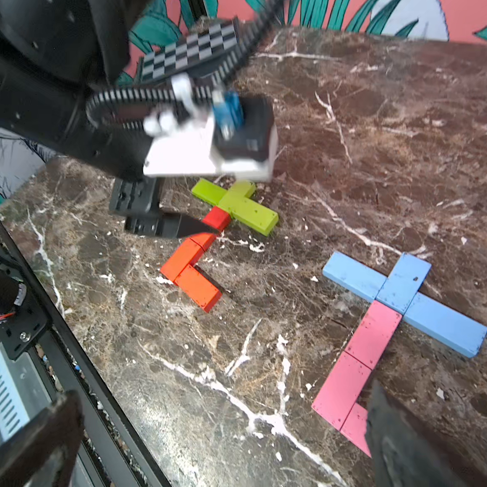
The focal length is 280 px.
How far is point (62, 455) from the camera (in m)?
0.084
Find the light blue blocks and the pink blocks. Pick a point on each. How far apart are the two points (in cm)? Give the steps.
Light blue blocks: pixel (402, 284), depth ≈ 29.6 cm
Pink blocks: pixel (373, 337), depth ≈ 28.0 cm
Offset in the image plane ≈ 6.1 cm
Depth offset = 29.6 - 28.0 = 1.6 cm
Total distance = √(offset in the image plane² + depth offset²) = √(6.1² + 1.6²) = 6.3 cm
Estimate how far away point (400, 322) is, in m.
0.286
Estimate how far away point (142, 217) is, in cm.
22.2
